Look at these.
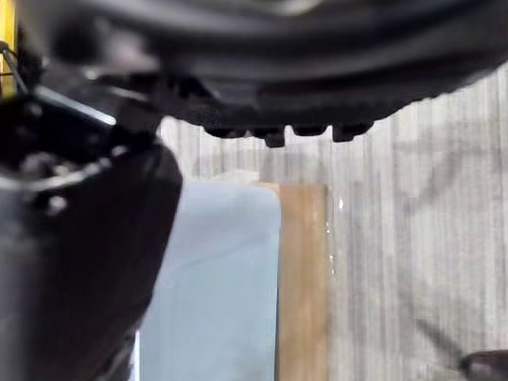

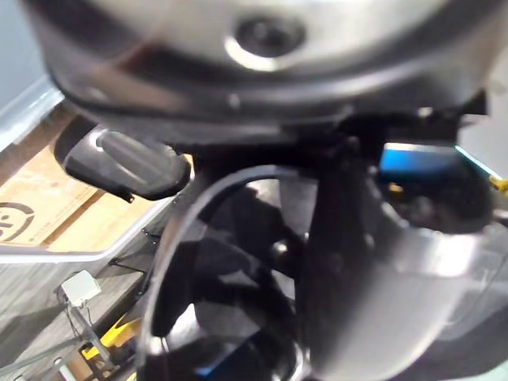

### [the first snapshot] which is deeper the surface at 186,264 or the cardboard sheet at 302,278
The cardboard sheet at 302,278

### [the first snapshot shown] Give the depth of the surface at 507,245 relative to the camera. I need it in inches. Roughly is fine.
~19 in

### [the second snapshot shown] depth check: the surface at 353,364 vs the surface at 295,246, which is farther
The surface at 295,246

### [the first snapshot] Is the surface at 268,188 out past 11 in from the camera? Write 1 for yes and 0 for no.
1

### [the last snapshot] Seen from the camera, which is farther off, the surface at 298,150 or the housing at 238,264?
The housing at 238,264

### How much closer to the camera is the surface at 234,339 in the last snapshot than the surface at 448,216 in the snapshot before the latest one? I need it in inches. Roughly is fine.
18 in

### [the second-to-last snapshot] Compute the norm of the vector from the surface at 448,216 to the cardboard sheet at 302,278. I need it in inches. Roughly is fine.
~13 in

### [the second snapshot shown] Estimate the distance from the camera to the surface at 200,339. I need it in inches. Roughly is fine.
~4 in

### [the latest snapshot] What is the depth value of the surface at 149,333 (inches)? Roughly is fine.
~3 in

